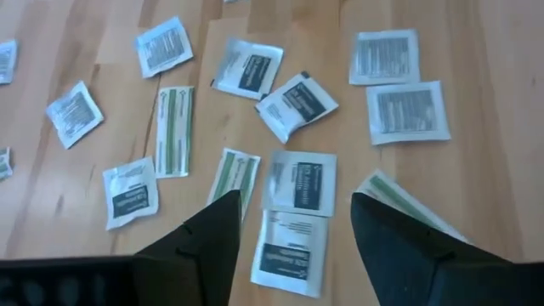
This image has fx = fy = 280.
real length of the green-and-white strip at (174, 111) (meters)?
0.088
Please work out how wide the white square packet at (406, 110) is. In meters, please.
0.057
Is it the green-and-white strip at (174, 111) or the white square packet at (406, 110) that's farther from the camera?
green-and-white strip
